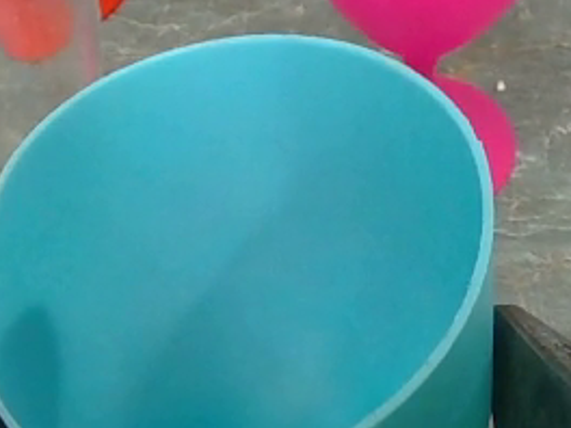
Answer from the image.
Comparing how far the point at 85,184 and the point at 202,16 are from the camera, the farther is the point at 202,16.
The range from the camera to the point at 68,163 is 14.2 cm.
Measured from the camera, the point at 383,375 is 17.4 cm away.
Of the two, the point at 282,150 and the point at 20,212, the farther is the point at 282,150.
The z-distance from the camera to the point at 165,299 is 16.5 cm.
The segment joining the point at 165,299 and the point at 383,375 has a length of 4.8 cm.
